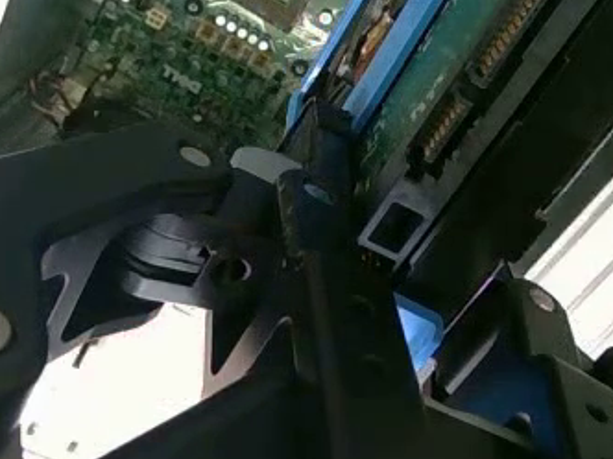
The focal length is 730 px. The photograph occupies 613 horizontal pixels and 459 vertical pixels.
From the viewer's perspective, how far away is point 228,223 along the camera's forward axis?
4.58 inches

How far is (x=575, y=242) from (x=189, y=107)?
0.293 meters

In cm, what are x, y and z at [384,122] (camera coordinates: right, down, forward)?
(1.6, -2.2, 15.0)

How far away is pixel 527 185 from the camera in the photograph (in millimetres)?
128

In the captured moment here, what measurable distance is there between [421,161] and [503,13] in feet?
0.094

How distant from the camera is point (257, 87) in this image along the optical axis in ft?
1.540

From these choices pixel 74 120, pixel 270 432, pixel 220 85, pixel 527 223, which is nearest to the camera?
pixel 270 432

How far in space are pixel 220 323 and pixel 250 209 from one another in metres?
0.020

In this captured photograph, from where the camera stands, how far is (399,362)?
8.8 centimetres

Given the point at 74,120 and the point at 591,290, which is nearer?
the point at 74,120

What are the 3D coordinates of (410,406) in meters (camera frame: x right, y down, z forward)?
(0.012, 0.020, 0.081)

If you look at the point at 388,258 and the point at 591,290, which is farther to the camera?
the point at 591,290

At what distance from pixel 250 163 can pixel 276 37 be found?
0.338 meters

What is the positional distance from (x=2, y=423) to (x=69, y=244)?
3.0 cm

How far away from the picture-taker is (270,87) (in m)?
0.468

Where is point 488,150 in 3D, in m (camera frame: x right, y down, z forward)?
(0.032, -0.014, 0.126)

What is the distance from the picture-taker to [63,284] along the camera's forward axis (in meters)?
0.100

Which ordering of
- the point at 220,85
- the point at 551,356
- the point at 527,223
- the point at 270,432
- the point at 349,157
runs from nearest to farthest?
the point at 270,432 < the point at 551,356 < the point at 527,223 < the point at 349,157 < the point at 220,85

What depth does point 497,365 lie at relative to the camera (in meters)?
0.116

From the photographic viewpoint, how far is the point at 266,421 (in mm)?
80

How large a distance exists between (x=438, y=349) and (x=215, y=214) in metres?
0.048

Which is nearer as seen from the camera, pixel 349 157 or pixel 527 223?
pixel 527 223

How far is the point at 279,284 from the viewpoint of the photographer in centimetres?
10.5
